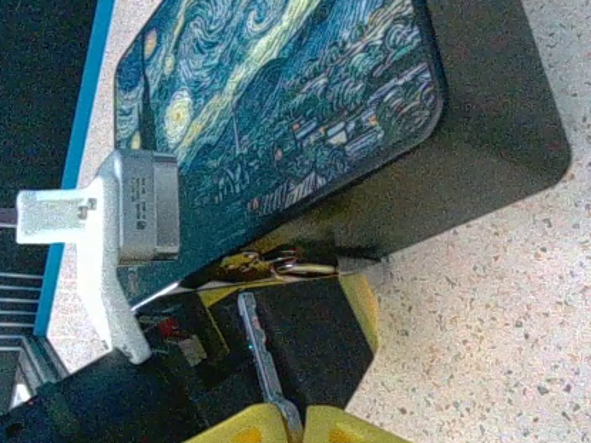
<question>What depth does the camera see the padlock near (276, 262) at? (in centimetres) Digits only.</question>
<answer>24.8</answer>
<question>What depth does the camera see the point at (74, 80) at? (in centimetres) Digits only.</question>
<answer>76.7</answer>
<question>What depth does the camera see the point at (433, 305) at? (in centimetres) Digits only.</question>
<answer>25.8</answer>
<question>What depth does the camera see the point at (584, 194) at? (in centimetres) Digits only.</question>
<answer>21.2</answer>
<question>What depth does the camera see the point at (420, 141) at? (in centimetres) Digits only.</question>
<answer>16.7</answer>
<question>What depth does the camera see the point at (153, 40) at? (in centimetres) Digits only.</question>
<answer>34.2</answer>
